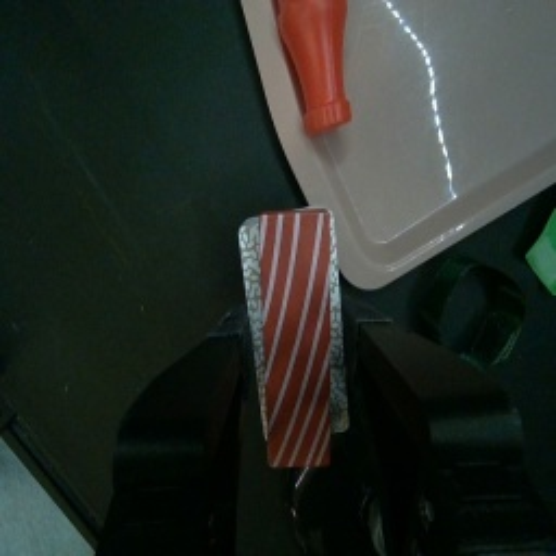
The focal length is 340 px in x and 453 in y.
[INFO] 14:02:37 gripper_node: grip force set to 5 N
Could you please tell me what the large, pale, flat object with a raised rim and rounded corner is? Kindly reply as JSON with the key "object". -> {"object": "tray"}
What is the distance between the camera and the pink board located at (468, 153), in inches? No need to be exact. -> I'd say 8 in.
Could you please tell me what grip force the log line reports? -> The log line reports a grip force of 5 N.
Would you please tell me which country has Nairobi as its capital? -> Kenya
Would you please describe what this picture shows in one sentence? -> A dark gripper is at a red piece with pale diagonal stripes and a speckled grey layer behind it, above a dark surface with a pale tray, a red bottle-shaped object and some green items.
Tell me the distance from the camera to pixel (124, 66). In inches, please. No need to be exact. -> Depth: 7 in.
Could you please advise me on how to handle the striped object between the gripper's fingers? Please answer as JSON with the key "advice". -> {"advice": "Hold it gently but securely by its two long sides, keep it level while moving it, and lower it slowly before letting go."}
What distance separates pixel (211, 57) from the camera, in inches? No need to be exact. -> About 7 in from the camera.
